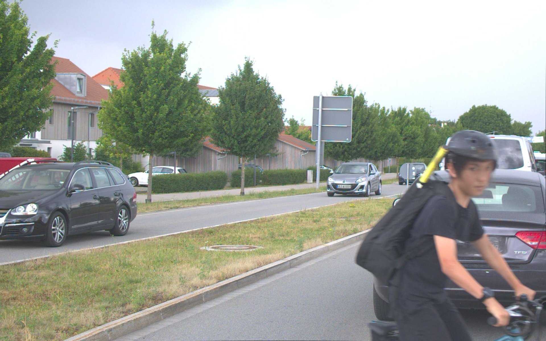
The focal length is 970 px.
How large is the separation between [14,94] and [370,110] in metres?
47.9

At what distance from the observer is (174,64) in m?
38.1

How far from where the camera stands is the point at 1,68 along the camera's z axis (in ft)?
87.7

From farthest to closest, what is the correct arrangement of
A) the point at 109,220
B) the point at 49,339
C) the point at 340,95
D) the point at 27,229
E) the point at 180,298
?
1. the point at 340,95
2. the point at 109,220
3. the point at 27,229
4. the point at 180,298
5. the point at 49,339

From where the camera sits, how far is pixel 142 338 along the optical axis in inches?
328

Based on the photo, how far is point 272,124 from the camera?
4962cm

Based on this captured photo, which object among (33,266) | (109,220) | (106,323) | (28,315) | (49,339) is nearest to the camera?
(49,339)

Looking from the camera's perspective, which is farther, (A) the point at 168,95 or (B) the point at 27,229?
(A) the point at 168,95

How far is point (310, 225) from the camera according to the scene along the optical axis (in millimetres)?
20429

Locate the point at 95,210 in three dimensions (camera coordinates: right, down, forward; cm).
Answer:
(-316, 78, 1747)

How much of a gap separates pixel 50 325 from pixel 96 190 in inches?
360

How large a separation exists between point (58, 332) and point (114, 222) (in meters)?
10.2

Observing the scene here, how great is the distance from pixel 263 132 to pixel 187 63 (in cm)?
1110

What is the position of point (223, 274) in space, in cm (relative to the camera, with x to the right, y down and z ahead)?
(-56, 127, 1149)

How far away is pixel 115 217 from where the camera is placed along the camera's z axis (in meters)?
18.2

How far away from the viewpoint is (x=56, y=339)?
785cm

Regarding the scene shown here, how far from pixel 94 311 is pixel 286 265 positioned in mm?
4341

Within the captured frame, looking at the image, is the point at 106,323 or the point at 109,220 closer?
the point at 106,323

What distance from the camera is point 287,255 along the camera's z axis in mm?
14226

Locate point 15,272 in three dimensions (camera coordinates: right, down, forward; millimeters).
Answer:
(-3099, 1277, 11816)

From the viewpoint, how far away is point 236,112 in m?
49.8

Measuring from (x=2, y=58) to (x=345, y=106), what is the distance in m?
36.1

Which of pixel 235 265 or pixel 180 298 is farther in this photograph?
pixel 235 265
